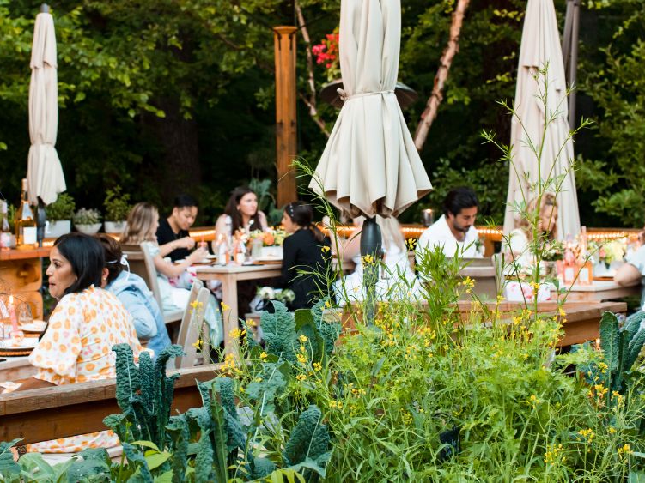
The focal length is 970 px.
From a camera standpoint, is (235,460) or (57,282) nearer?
(235,460)

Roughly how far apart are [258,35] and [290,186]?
3.44m

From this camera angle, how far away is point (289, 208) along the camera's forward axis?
7519 millimetres

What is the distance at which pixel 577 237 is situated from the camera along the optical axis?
23.1 feet

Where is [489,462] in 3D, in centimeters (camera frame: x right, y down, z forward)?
(40, 54, 237)

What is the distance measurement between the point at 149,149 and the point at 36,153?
25.3ft

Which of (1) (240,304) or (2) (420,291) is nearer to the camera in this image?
(2) (420,291)

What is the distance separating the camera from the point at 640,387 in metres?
2.74

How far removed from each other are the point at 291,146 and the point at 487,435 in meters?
9.31

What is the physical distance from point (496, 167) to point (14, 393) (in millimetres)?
11491

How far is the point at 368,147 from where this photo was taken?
4.92 m

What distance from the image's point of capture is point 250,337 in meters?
2.65

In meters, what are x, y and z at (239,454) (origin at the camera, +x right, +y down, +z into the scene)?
(-0.21, 0.53, 2.43)

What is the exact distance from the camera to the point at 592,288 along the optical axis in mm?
6323

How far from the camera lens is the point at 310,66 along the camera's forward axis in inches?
529

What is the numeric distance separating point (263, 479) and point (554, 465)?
67cm

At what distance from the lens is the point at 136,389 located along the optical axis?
91.0 inches

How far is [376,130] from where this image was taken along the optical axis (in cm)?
492

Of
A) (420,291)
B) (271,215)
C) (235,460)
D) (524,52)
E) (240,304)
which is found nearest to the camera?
(235,460)

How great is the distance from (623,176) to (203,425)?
11.1 m

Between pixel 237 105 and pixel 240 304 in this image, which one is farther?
pixel 237 105

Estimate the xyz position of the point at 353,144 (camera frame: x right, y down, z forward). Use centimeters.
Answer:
(16, -49, 495)

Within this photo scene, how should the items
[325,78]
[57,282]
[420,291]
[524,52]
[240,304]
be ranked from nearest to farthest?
[420,291]
[57,282]
[524,52]
[240,304]
[325,78]
